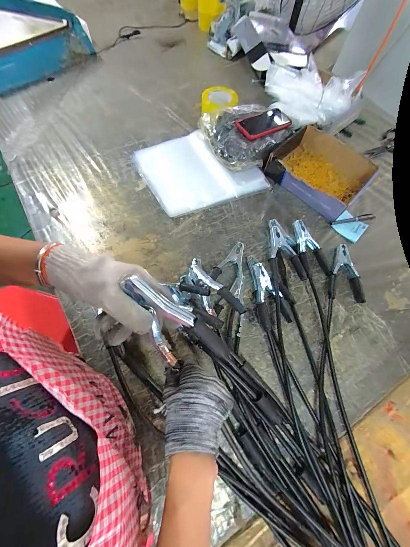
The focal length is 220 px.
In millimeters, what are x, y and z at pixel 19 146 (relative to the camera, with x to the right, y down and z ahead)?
(-568, -388, 686)

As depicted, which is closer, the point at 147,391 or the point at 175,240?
the point at 147,391

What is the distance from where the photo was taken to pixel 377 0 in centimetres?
96.2

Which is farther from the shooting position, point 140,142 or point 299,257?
point 140,142

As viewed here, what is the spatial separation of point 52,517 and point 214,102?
2.953 feet

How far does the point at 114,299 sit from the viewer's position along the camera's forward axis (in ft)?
0.755

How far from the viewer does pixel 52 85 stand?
0.794 meters

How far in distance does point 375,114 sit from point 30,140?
1.133 m

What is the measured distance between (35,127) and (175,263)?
2.091 ft

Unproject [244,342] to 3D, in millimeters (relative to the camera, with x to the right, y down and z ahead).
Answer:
(87, 150, 489)

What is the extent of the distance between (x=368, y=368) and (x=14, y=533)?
58.3 centimetres

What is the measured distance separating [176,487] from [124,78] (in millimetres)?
1110

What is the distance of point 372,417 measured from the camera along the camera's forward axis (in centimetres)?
44.9

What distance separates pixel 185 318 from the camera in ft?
0.834

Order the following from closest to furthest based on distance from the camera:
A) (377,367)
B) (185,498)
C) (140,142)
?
(185,498)
(377,367)
(140,142)

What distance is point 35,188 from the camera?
627 mm

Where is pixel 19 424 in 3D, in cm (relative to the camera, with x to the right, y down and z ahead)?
(-13.1, 10.7, 15.8)

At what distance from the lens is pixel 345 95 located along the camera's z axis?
0.699 m

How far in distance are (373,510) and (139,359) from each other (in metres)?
0.503

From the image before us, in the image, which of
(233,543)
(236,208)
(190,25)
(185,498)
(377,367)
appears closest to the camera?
(185,498)

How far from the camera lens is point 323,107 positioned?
711 millimetres

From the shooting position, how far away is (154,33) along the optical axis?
3.042ft

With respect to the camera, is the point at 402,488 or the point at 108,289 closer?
the point at 108,289
